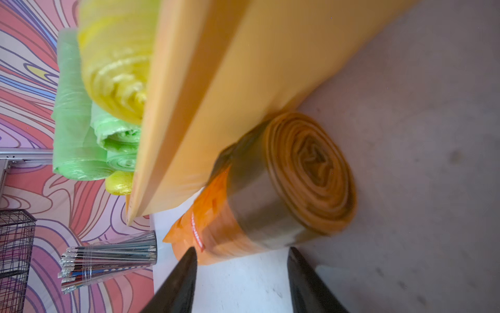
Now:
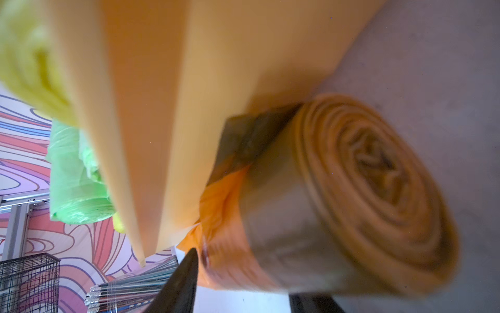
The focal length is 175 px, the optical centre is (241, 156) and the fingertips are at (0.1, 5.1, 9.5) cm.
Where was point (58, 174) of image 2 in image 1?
[63, 133]
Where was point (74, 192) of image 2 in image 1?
[77, 152]
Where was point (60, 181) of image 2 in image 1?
[64, 140]
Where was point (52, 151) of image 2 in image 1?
[57, 112]
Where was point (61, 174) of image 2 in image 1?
[66, 134]
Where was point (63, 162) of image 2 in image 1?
[68, 123]
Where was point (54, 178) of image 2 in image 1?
[59, 136]
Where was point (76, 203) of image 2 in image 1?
[78, 161]
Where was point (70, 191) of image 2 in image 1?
[74, 151]
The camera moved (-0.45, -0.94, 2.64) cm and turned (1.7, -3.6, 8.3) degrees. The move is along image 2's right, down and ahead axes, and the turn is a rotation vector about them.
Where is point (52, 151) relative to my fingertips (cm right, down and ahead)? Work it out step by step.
In image 1: (57, 112)
Lens distortion: small
Corrected for the turn = (57, 112) rotated by (-1.7, 3.6, -8.3) degrees = (76, 144)
Parallax in x = 76 - 52 = 24 px
Pixels from centre = 76 - 241 = -165 px
Depth = (focal length * move right - pixels from centre * move ahead) / parallax = (175 * (-0.45) - (-165) * 2.64) / 24 = (-78.75 - (-435.6)) / 24 = 356.85 / 24 = 14.9 cm
Right of the camera = (x - centre x) * depth / focal length = (52 - 241) * 14.9 / 175 = -16.1 cm
Down from the camera = (y - centre y) * depth / focal length = (151 - 156) * 14.9 / 175 = -0.4 cm
From the fingertips = (right, down, depth) - fingertips = (-16.1, -0.4, 14.9) - (0.1, 5.1, 9.5) = (-16.2, -5.5, 5.4) cm
If I closed now, would that point be between the fingertips? no
